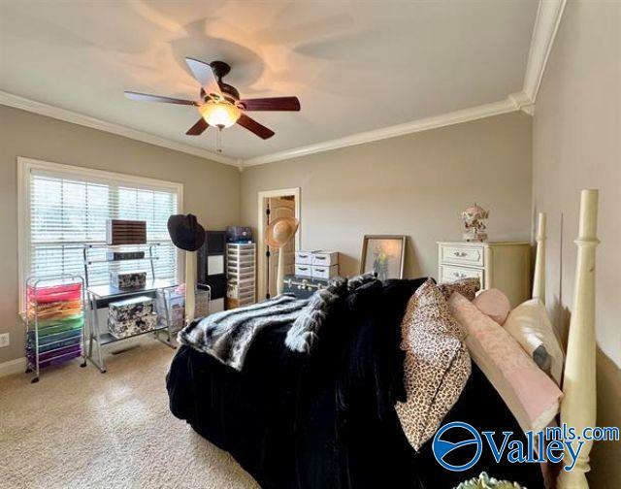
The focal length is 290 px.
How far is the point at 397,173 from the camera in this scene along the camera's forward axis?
356cm

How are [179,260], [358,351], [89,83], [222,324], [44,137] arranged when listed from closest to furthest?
[358,351]
[222,324]
[89,83]
[44,137]
[179,260]

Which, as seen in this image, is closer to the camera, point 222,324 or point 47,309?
point 222,324

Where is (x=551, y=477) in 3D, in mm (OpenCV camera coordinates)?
(841, 814, 997)

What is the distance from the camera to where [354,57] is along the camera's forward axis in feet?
6.86

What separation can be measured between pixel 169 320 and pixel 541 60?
4334 mm

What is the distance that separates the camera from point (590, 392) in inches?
31.8

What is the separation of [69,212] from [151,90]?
66.8 inches

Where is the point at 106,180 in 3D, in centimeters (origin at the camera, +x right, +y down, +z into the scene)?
(-241, -75, 338)

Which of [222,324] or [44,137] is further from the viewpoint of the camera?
[44,137]

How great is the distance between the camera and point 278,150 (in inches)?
173

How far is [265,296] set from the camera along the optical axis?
487 cm

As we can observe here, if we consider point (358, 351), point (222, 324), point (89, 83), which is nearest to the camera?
point (358, 351)

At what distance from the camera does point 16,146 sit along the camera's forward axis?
9.04ft

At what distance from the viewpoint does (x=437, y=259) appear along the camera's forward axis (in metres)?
3.28

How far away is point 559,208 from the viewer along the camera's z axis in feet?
5.36

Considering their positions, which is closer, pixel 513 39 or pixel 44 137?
pixel 513 39

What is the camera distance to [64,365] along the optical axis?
9.54 ft

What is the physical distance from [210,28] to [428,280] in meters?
2.00

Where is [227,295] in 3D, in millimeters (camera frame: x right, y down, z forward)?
(-1328, 816, 4578)

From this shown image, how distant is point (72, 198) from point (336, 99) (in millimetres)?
3024

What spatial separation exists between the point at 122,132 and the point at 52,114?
647 millimetres

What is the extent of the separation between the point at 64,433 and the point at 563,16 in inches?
156
